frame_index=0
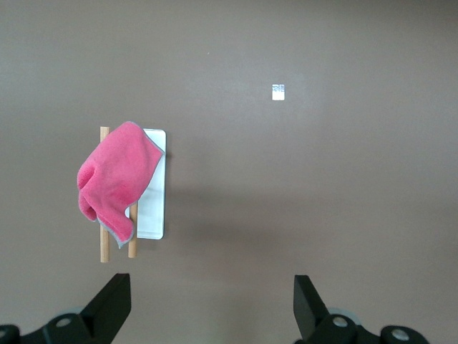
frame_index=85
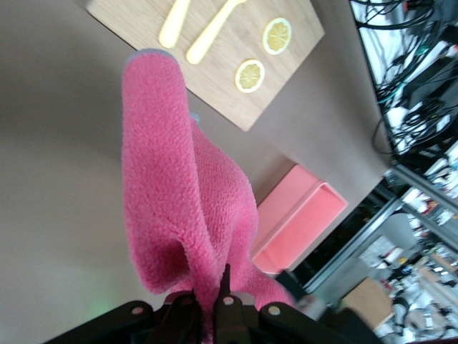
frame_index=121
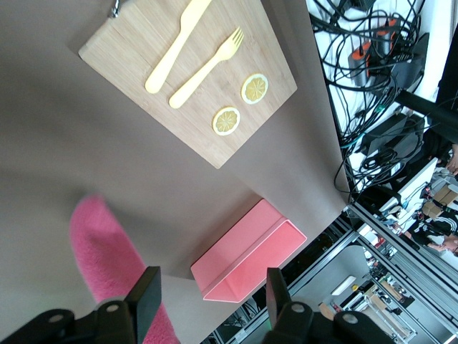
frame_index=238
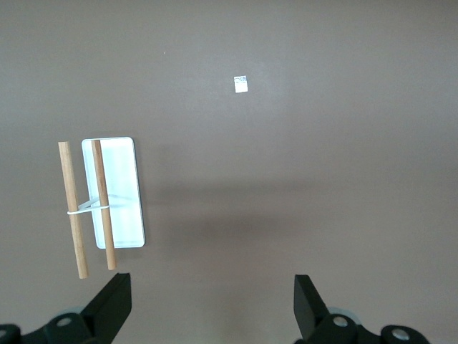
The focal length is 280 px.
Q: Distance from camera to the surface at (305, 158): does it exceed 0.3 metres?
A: yes
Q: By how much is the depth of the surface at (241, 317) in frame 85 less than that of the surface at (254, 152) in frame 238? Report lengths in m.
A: 0.466 metres
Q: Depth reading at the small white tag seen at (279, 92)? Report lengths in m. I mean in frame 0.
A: about 0.560 metres
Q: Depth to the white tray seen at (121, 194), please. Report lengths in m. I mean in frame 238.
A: about 0.584 metres
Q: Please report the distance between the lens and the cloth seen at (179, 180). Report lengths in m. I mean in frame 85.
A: about 0.119 metres
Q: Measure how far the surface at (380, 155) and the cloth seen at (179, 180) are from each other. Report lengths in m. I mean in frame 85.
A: about 1.096 metres
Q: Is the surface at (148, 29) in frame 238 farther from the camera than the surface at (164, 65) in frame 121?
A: yes
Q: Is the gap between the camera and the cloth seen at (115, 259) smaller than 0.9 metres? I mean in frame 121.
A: yes
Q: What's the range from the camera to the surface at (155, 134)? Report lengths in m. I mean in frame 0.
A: about 0.577 metres
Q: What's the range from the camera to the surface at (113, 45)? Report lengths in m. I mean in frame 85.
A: about 0.360 metres
